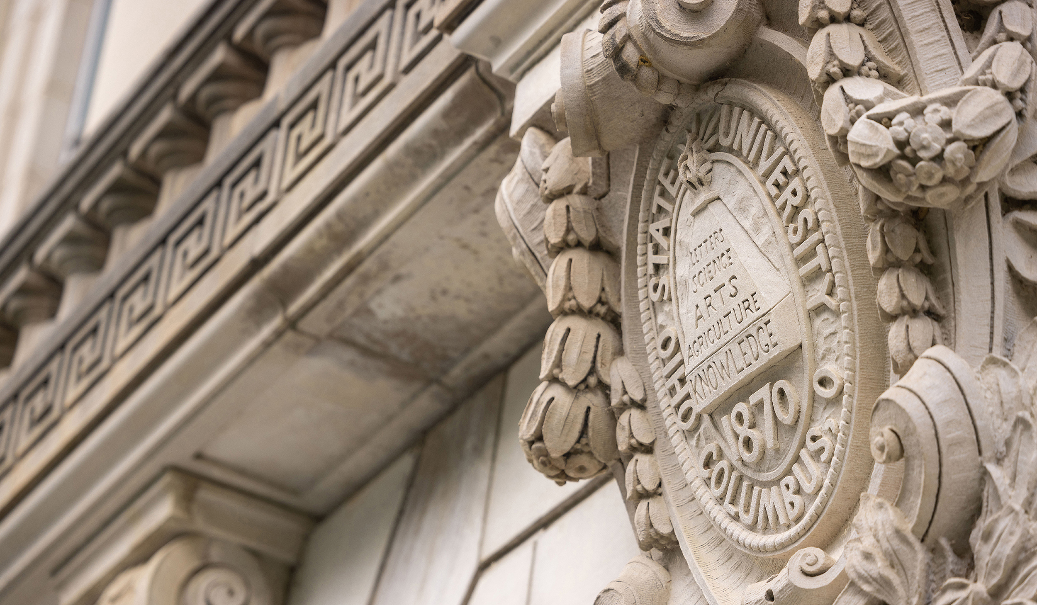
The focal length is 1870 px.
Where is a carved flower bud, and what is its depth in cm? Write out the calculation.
Pixel: (568, 431)
Edge pixels: (531, 396), (604, 466)
Size in pixels = sqrt((604 - 531)^2 + (466 - 396)^2) = 101 px
Physical size: about 19.9 cm
Depth = focal length * physical size / size in pixels = 1870 * 19.9 / 101 = 368.4 cm
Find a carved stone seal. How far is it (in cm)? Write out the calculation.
Pixel: (757, 317)
Edge pixels: (732, 81), (786, 549)
Size in pixels = sqrt((786 - 732)^2 + (549 - 81)^2) = 471 px
Physical size: about 84.1 cm
Depth = focal length * physical size / size in pixels = 1870 * 84.1 / 471 = 333.9 cm
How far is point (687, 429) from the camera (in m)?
3.49
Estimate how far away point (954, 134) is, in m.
2.96
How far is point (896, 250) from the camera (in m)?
3.07
